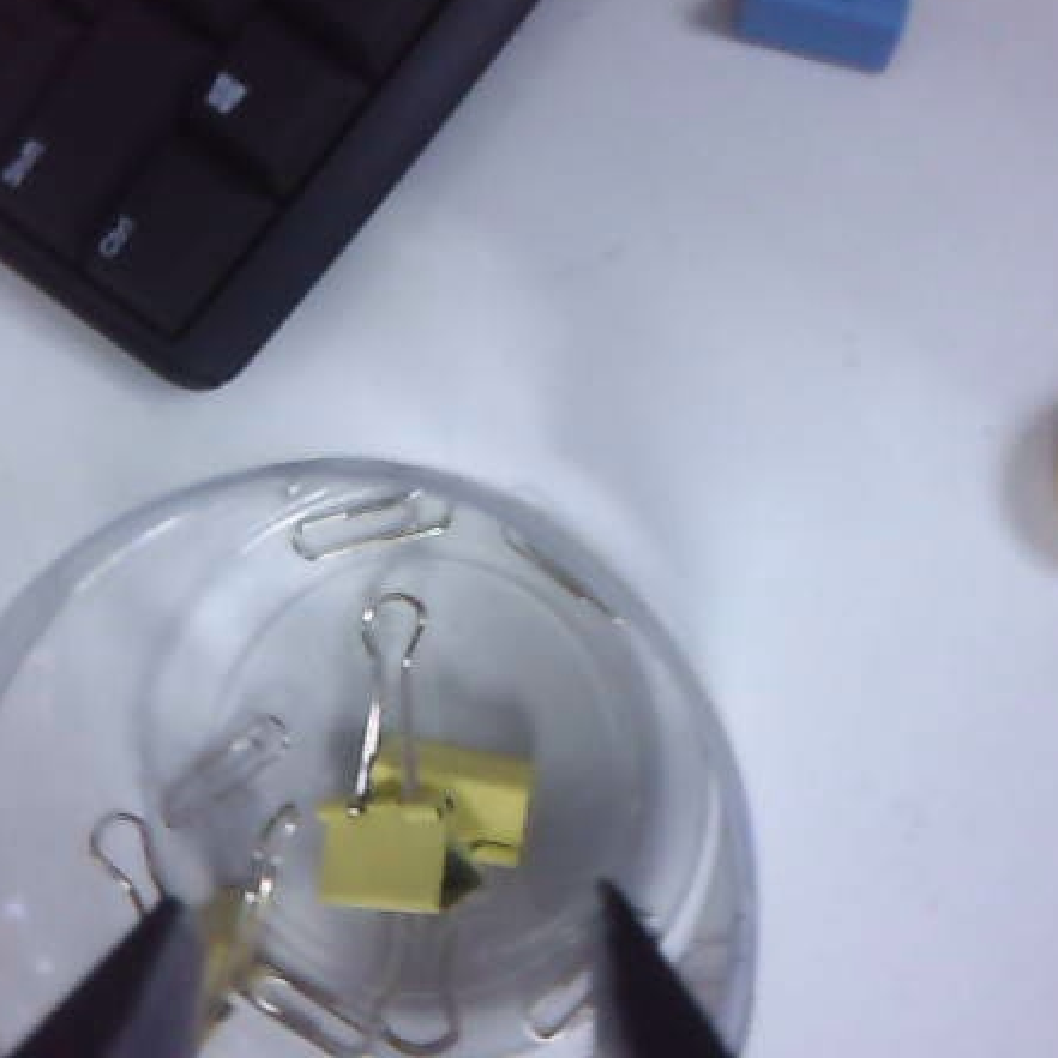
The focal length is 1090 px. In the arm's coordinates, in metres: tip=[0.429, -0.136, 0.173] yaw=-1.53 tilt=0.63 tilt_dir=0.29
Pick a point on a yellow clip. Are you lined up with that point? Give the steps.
Yellow clip: pixel (485, 783)
Where the gripper would land if lowered straight down: (532, 768)
Gap right in the image ≈ -0.007 m
Gap up in the image ≈ -0.002 m
Image right, in the arm's axes = (cos(yaw), sin(yaw)) = (cos(-1.53), sin(-1.53)) = (0.041, -0.999)
Image up, in the arm's axes = (-sin(yaw), cos(yaw)) = (0.999, 0.041)
Move = gap right · image right + gap up · image up = -0.007 · (0.041, -0.999) + (-0.002) · (0.999, 0.041) = (-0.002, 0.007) m
Goal = tip + move = (0.429, -0.136) + (-0.002, 0.007) = (0.427, -0.129) m
Length of the move = √((-0.002)² + 0.007²) = 0.007 m
Lined up (within 0.02 m)? 0.007 < 0.02, so yes
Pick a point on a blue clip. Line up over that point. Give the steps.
Blue clip: pixel (831, 3)
Where the gripper would land if lowered straight down: (532, 768)
Gap right in the image ≈ 0.047 m
Gap up in the image ≈ 0.123 m
Image right, in the arm's axes = (cos(yaw), sin(yaw)) = (cos(-1.53), sin(-1.53)) = (0.041, -0.999)
Image up, in the arm's axes = (-sin(yaw), cos(yaw)) = (0.999, 0.041)
Move = gap right · image right + gap up · image up = 0.047 · (0.041, -0.999) + 0.123 · (0.999, 0.041) = (0.125, -0.042) m
Goal = tip + move = (0.429, -0.136) + (0.125, -0.042) = (0.554, -0.178) m
Length of the move = √(0.125² + (-0.042)²) = 0.132 m
Lined up before the move (within 0.02 m)? 0.132 ≥ 0.02, so no
